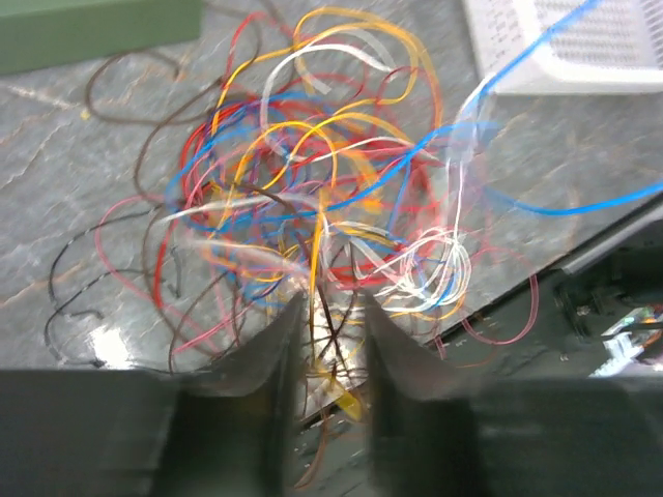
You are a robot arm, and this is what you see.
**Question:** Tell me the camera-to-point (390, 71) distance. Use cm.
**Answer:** 40 cm.

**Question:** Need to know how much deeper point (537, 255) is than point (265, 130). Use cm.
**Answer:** 8 cm.

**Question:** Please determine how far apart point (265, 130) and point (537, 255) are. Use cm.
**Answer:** 30 cm.

